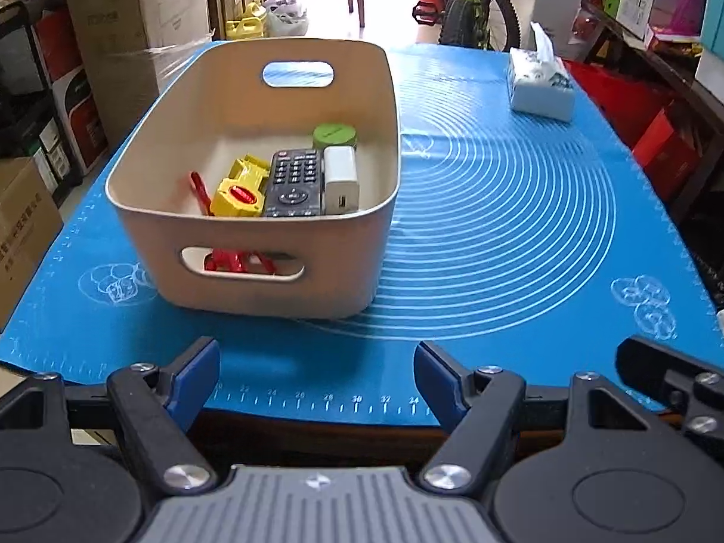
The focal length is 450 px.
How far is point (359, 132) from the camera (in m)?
0.50
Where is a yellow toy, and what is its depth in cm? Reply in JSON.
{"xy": [240, 194], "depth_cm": 37.6}
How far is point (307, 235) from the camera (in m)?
0.26
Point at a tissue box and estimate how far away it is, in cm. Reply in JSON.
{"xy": [535, 94], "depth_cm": 54.0}
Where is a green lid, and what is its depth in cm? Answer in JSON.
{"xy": [330, 135], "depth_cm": 48.6}
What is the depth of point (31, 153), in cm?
100.5
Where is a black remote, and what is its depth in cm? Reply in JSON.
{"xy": [293, 191], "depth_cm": 38.0}
